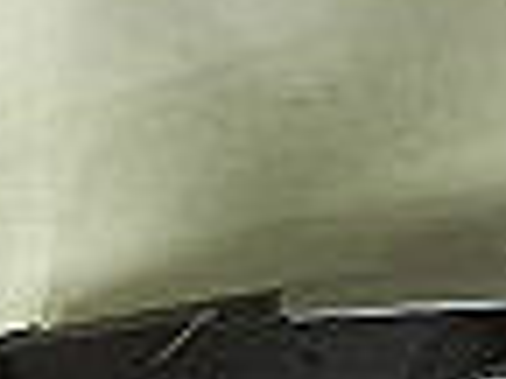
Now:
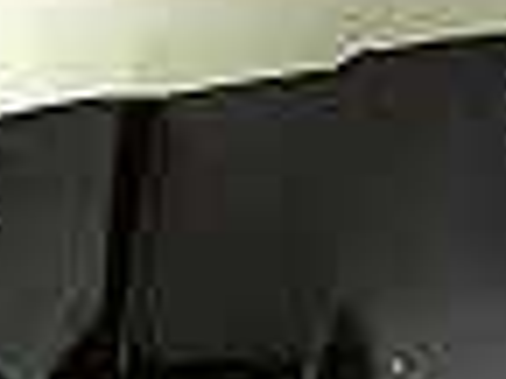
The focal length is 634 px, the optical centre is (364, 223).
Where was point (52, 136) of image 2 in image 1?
out of view
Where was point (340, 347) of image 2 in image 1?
out of view
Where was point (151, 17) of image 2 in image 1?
[65, 171]
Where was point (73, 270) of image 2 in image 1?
out of view
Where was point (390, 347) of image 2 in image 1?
out of view
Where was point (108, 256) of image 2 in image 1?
out of view
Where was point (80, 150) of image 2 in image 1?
out of view
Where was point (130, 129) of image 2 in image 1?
out of view
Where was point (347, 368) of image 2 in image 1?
out of view
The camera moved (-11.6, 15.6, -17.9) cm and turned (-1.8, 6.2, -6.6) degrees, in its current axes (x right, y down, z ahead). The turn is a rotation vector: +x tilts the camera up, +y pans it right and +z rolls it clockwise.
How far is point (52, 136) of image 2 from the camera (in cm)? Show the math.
Match in image 1: out of view, so can't triangulate
Depth by eye: about 55.1 cm
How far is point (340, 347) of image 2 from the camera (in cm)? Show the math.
Match in image 1: out of view, so can't triangulate
Depth by eye: about 41.8 cm
